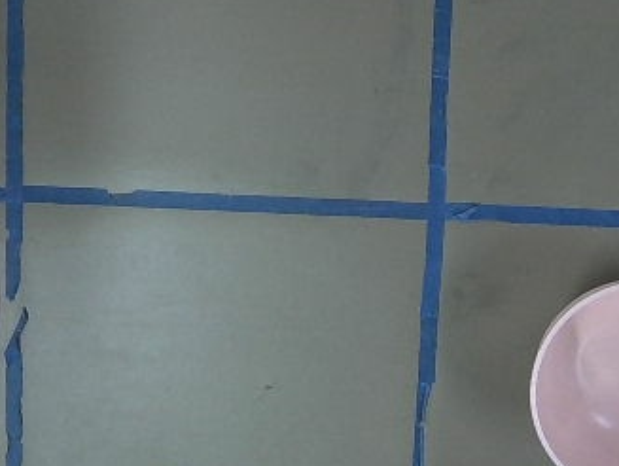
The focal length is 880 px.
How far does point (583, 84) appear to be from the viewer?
1.564 ft

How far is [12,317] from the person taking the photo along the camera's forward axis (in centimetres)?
54.1

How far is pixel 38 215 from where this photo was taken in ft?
1.732

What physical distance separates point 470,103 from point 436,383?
165 millimetres

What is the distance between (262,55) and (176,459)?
245 mm

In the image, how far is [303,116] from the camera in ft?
1.637

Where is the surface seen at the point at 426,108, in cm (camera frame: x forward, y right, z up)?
(49.0, 6.6, 7.0)

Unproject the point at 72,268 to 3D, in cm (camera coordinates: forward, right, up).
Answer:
(53.1, -13.7, -2.0)

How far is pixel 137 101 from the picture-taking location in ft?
1.669

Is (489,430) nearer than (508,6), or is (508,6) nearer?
(508,6)

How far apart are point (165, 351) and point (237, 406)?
0.175ft

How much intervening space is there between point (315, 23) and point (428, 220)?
0.129 metres

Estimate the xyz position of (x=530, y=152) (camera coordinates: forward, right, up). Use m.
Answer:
(0.487, 0.125, 0.045)

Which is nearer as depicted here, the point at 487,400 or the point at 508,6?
the point at 508,6

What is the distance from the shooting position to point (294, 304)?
0.520 metres

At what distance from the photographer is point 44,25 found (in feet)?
1.664

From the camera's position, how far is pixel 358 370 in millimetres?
523

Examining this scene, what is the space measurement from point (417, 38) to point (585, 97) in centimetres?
10.0

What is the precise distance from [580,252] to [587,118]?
0.077 m

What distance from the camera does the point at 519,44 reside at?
1.565 feet

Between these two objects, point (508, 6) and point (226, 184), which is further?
point (226, 184)
